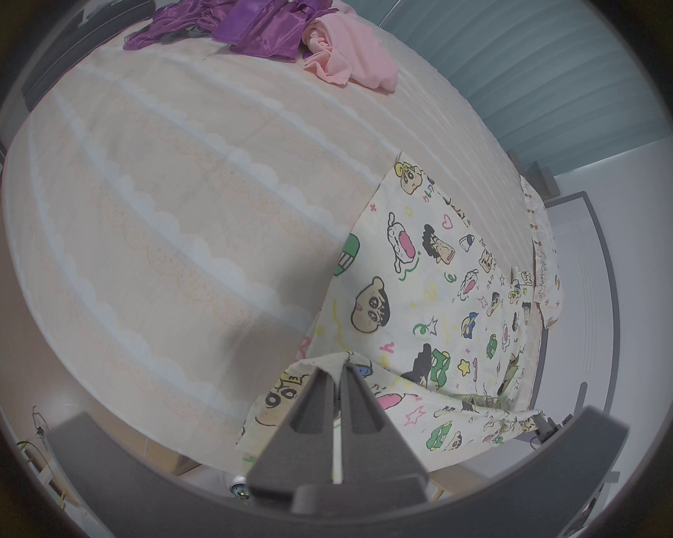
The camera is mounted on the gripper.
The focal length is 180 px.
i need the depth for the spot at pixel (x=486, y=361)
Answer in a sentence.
The spot at pixel (x=486, y=361) sits about 0.237m away.
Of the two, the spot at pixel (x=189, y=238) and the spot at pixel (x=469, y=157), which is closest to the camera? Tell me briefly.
The spot at pixel (x=189, y=238), I think.
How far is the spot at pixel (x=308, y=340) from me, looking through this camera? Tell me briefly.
Looks like 0.123m.
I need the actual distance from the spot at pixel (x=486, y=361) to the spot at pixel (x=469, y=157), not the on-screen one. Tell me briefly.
About 0.443m.
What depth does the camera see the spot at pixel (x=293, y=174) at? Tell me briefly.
Depth: 0.142m.
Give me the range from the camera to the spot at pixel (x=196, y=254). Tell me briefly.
Depth: 0.102m.
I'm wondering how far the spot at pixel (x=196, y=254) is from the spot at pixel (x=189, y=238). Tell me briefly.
0.012m or so.
